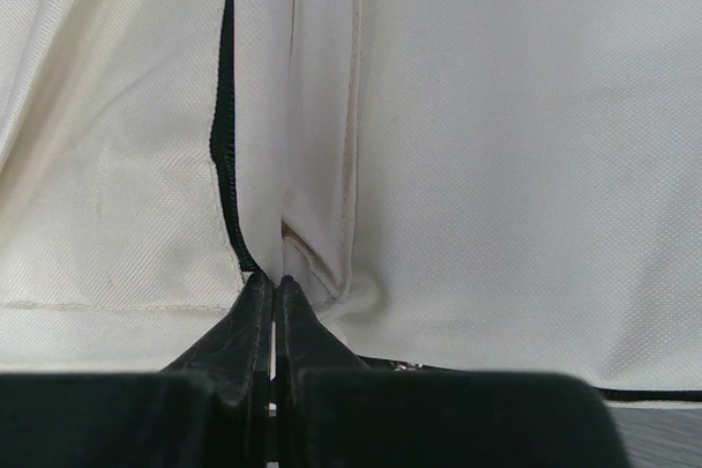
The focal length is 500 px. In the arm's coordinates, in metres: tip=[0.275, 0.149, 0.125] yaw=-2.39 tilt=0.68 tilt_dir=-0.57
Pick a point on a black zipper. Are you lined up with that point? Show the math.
Black zipper: at (222, 131)
Spot straight below the gripper: (285, 274)
Error right in the image: about -0.021 m
Error up in the image: about 0.046 m
Image right, in the arm's axes = (cos(yaw), sin(yaw)) = (cos(-2.39), sin(-2.39)) = (-0.731, -0.683)
Image up, in the arm's axes = (-sin(yaw), cos(yaw)) = (0.683, -0.731)
Move = error right * image right + error up * image up = -0.021 * (-0.731, -0.683) + 0.046 * (0.683, -0.731) = (0.047, -0.019) m
New position = tip + move = (0.275, 0.149) + (0.047, -0.019) = (0.322, 0.130) m
Distance to move = sqrt(0.047^2 + (-0.019)^2) = 0.051 m
Lined up (within 0.02 m)? 0.051 >= 0.02, so no
